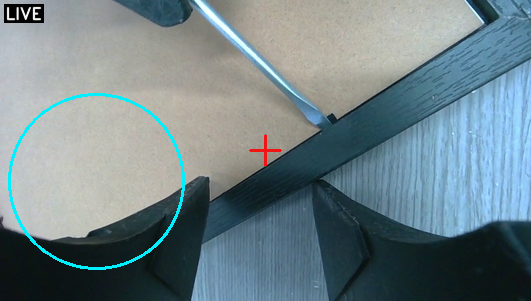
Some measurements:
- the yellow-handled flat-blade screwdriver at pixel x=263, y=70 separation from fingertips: 6 cm.
